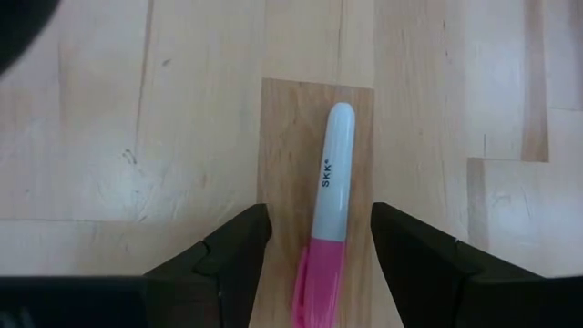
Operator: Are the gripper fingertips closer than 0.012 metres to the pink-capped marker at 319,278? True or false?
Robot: false
